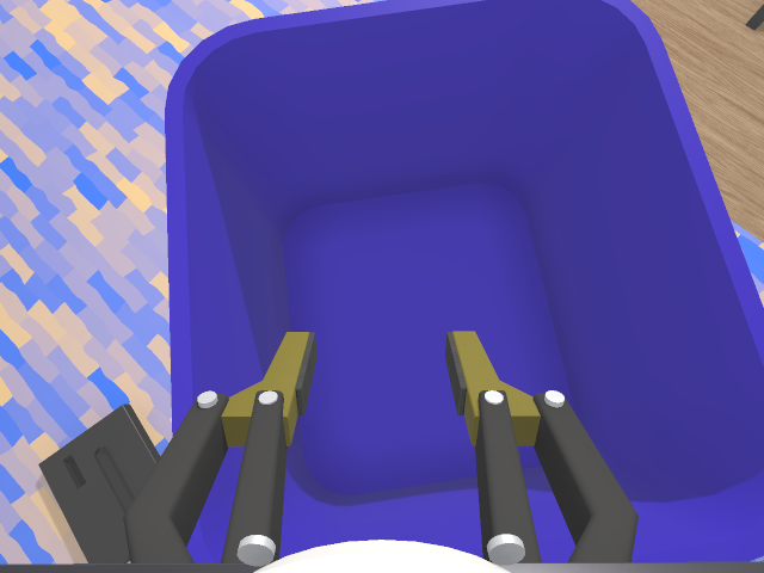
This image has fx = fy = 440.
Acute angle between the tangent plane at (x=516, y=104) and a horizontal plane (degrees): 90
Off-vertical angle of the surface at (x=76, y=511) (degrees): 90
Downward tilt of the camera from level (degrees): 75
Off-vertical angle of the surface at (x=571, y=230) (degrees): 0
